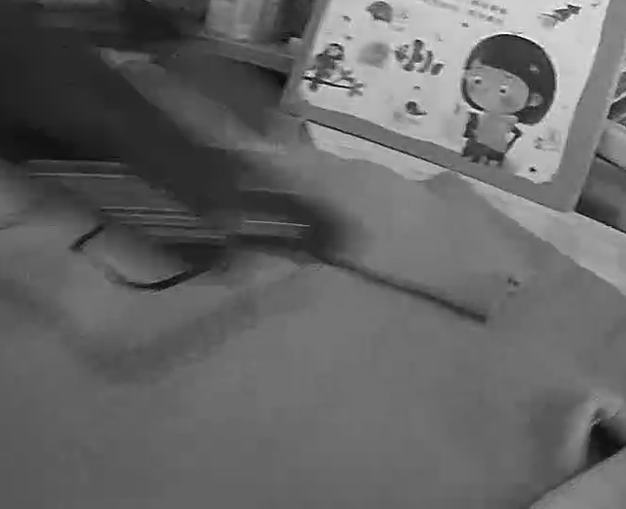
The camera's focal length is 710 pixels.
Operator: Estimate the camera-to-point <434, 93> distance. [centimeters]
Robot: 54.0 centimetres
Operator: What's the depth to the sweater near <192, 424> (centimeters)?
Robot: 20.5 centimetres
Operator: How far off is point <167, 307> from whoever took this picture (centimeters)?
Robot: 26.1 centimetres
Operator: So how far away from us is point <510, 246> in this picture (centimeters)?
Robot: 39.0 centimetres
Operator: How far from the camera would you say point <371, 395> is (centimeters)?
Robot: 23.8 centimetres
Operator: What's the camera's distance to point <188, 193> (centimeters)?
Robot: 14.6 centimetres
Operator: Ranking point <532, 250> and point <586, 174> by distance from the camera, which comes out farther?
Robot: Point <586, 174>
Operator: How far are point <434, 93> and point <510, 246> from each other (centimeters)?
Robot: 19.3 centimetres
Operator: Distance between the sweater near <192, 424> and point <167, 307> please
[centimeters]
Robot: 6.7 centimetres
